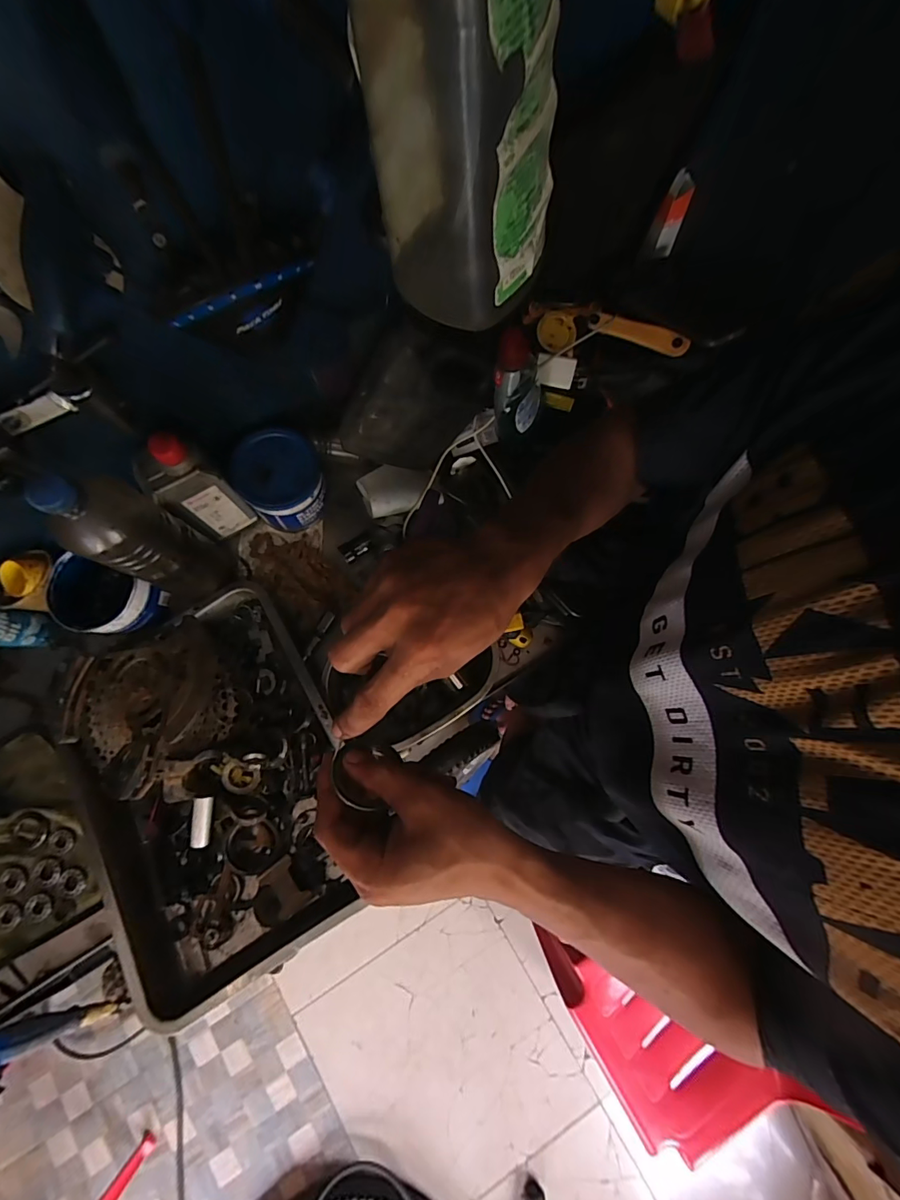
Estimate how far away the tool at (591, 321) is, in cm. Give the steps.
Edge pixels: (534, 335), (691, 340)
Physical size across the line of sight ≈ 20.5 cm
Apparent size = √((691 - 534)² + (340 - 335)²) = 157 px
Focal length ≈ 450 px
Depth = focal length × physical size / apparent size = 450 × 20.5 / 157 = 58.8 cm
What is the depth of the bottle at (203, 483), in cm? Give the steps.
Edge pixels: (147, 440), (246, 530)
Physical size across the line of sight ≈ 15.9 cm
Apparent size = √((246 - 147)² + (530 - 440)²) = 134 px
Depth = focal length × physical size / apparent size = 450 × 15.9 / 134 = 53.4 cm
